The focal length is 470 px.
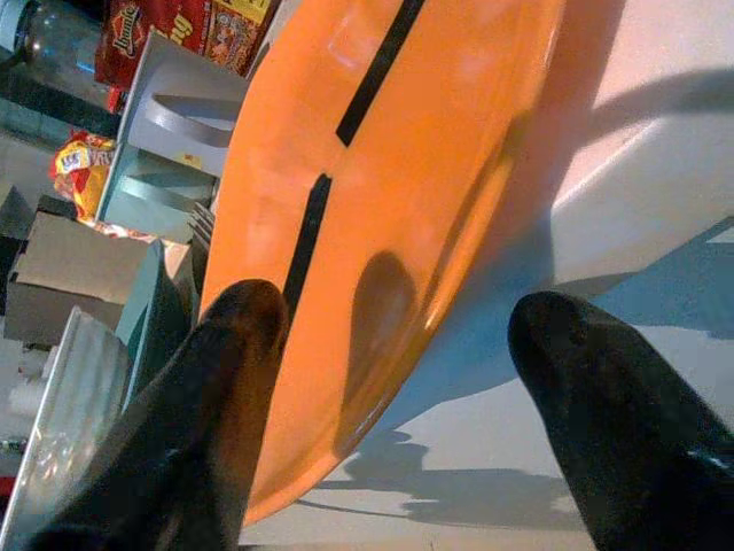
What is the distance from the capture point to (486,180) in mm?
78

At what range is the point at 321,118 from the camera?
7.88 inches

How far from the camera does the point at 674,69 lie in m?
0.07

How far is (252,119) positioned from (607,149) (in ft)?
0.67

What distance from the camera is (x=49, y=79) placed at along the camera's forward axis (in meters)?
0.50

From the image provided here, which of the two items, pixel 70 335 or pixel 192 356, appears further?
pixel 70 335

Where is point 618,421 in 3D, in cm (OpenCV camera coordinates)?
(3.6, 2.2, 6.6)

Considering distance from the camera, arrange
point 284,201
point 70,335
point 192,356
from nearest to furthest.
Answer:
point 192,356 → point 284,201 → point 70,335

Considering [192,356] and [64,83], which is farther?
[64,83]

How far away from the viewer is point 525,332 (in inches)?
3.53

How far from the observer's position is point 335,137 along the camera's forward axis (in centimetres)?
18.7

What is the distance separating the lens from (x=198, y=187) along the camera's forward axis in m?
0.39

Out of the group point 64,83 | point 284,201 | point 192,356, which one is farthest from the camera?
point 64,83

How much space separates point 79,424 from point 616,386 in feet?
1.00

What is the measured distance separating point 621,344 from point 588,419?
0.01 meters

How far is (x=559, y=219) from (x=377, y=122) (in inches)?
3.43

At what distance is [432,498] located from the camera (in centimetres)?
25.5

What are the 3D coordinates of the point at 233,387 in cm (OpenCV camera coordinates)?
(-1.9, 1.7, 6.7)

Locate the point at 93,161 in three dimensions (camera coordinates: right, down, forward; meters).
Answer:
(-0.300, -0.119, 0.508)

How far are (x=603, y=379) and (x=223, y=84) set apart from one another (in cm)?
34.1

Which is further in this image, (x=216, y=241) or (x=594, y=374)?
(x=216, y=241)

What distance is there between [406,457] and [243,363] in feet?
0.45

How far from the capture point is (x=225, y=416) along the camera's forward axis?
2.53 inches
